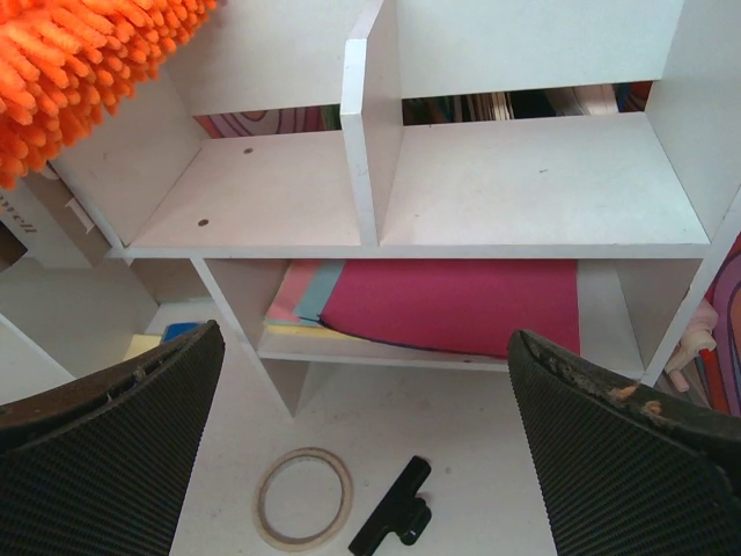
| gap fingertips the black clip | 0.310 m |
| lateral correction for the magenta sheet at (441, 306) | right |
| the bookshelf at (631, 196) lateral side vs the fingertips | right |
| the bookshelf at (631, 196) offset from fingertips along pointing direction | 0.139 m |
